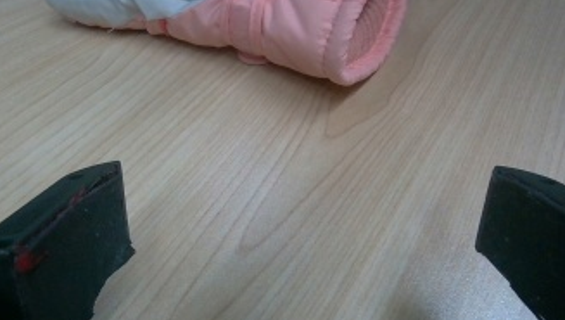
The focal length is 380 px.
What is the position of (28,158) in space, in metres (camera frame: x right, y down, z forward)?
(-0.106, -0.001, 0.152)

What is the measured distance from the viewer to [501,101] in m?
0.168

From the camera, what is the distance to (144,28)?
0.665 ft

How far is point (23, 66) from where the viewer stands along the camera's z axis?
19.2cm

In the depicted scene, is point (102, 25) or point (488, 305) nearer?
point (488, 305)

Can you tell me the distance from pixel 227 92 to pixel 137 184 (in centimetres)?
6.0

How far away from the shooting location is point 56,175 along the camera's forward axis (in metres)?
0.146

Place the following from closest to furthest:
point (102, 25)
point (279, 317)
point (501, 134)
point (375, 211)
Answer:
point (279, 317), point (375, 211), point (501, 134), point (102, 25)

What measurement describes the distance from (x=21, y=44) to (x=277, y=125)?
159 mm

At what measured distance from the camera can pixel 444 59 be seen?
0.614 ft

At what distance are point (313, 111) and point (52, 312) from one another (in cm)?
12.6

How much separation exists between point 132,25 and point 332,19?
0.115 metres

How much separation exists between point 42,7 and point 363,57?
20.2 centimetres

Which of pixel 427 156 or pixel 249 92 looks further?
pixel 249 92

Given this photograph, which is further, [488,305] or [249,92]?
[249,92]

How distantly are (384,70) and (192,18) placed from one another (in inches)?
3.77

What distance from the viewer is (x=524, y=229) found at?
79 millimetres

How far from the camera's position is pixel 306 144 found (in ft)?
0.504

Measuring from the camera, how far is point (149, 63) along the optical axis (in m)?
0.191

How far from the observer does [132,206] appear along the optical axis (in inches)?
5.36

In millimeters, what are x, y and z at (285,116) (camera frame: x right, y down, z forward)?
(1, -19, 164)

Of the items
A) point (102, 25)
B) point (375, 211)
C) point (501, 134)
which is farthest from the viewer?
point (102, 25)

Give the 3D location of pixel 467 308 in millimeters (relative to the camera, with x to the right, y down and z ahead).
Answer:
(55, 44, 112)
